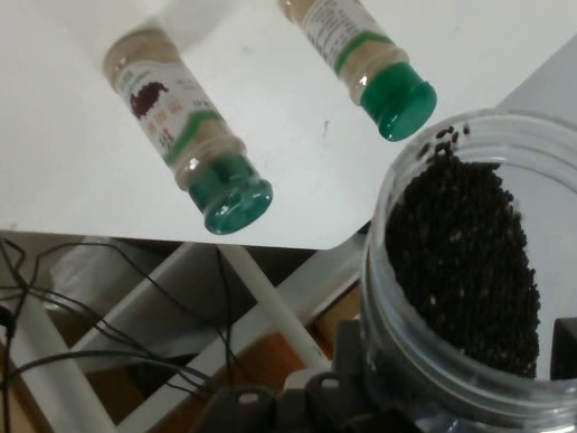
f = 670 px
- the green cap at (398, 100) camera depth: 343 millimetres
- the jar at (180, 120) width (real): 35 millimetres
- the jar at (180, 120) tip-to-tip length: 109 millimetres
